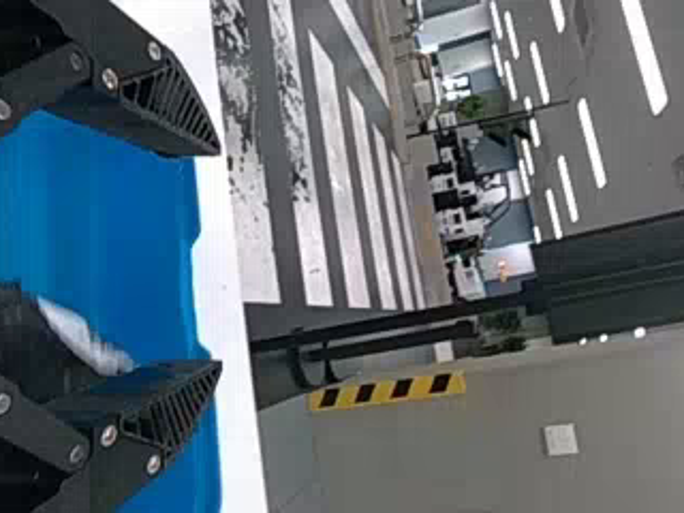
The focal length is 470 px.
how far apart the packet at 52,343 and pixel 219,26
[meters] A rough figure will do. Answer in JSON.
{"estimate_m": 2.3}
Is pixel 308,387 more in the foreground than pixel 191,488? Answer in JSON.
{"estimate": false}
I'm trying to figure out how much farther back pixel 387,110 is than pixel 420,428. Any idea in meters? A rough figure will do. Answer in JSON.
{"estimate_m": 4.6}
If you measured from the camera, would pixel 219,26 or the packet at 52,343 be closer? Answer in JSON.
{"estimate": "packet at 52,343"}
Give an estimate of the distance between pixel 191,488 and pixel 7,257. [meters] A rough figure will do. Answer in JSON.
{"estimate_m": 0.2}
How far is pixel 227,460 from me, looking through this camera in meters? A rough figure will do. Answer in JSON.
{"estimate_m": 0.4}
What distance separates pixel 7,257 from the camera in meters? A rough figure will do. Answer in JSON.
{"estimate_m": 0.3}
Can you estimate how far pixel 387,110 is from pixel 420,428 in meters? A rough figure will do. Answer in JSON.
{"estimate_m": 5.5}
